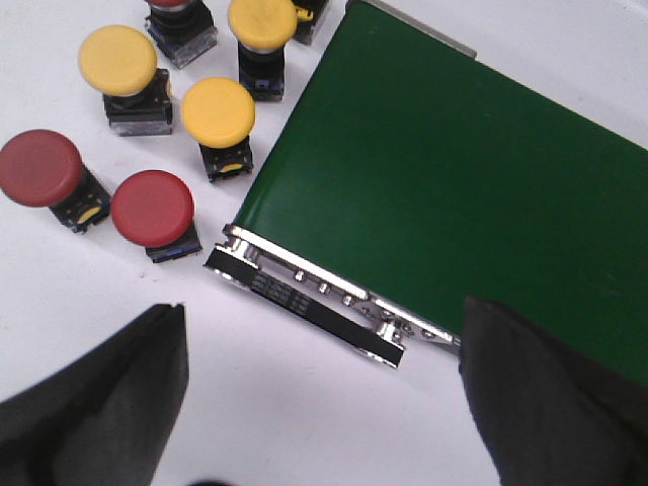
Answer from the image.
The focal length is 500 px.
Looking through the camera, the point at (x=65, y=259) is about 30.3 centimeters away.
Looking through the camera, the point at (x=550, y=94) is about 37.1 centimeters away.
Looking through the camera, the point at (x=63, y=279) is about 30.1 centimeters away.
